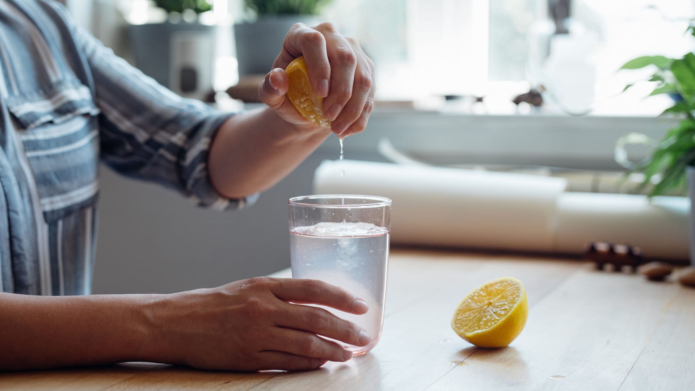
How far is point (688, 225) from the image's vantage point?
1.23 metres

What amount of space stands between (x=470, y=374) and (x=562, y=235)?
69 centimetres

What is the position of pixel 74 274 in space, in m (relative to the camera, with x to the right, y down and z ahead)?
(-0.48, 0.14, 1.18)

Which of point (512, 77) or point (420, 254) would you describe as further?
point (512, 77)

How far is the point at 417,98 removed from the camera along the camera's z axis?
2.17 metres

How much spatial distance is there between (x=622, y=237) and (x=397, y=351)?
0.72m

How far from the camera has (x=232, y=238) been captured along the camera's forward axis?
2.05 meters

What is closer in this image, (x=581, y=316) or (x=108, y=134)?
(x=581, y=316)

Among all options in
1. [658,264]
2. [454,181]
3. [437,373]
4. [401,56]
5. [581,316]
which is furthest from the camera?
[401,56]

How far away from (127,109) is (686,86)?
0.96m

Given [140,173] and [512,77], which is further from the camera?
[512,77]

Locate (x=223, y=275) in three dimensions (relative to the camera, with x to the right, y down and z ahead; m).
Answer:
(-0.38, 0.25, 2.08)

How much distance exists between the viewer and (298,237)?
720 mm

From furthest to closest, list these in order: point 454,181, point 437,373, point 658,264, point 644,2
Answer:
point 644,2 > point 454,181 > point 658,264 > point 437,373

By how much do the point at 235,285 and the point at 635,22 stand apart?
1598 millimetres

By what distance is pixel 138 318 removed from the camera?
2.21 feet

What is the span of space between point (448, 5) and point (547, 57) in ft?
1.41

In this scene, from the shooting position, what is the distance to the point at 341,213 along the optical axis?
27.9 inches

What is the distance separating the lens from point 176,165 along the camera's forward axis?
1216 millimetres

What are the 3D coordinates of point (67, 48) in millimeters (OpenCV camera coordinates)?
(-498, -261, 1199)

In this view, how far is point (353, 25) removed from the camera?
92.0 inches

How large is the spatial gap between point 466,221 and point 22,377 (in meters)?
0.88

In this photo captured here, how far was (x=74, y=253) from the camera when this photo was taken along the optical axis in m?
1.18
